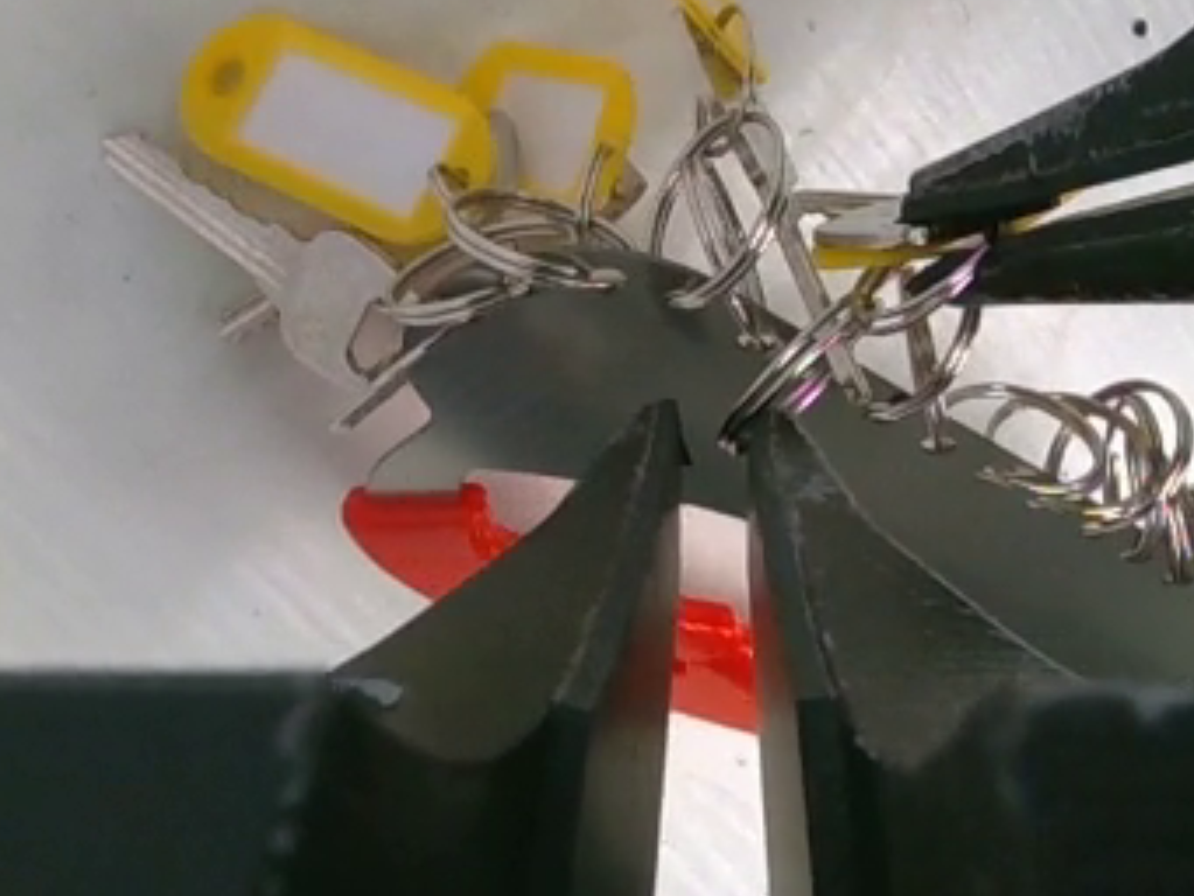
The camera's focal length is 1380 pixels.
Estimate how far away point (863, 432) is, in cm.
14.9
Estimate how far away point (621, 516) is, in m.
0.109
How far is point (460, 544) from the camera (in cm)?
16.2
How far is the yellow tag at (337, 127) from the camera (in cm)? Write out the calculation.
Real size ≈ 2.0 cm
Opposite edges: (304, 202), (370, 55)
Apparent size = √((370 − 304)² + (202 − 55)²) = 161 px
Depth = focal length × real size ÷ apparent size = 1380 × 2.0 ÷ 161 = 17.1 cm
